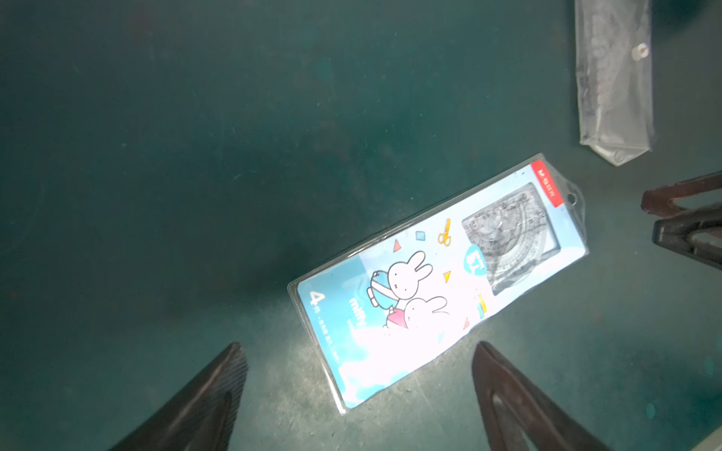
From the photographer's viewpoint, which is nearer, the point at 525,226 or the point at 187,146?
the point at 187,146

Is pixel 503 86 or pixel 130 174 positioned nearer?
pixel 130 174

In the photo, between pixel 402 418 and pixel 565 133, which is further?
pixel 565 133

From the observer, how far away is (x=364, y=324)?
165mm

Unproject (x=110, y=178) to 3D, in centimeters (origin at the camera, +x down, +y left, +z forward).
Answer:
(-2.0, 13.6, 14.0)

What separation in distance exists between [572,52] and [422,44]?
143mm

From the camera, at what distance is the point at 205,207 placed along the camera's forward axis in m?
0.150

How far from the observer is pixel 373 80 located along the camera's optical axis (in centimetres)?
17.7

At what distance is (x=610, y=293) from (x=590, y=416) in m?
0.096

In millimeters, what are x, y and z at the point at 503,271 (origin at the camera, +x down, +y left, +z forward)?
(38, -112, 193)

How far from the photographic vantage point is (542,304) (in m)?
0.200

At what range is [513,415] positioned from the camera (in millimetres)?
74

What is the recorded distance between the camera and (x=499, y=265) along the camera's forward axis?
193 millimetres

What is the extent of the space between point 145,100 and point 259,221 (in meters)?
0.090

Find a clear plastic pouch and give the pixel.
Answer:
(613, 77)

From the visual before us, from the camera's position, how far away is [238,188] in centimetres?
15.4

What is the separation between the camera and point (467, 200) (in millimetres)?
188

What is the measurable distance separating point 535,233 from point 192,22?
275mm
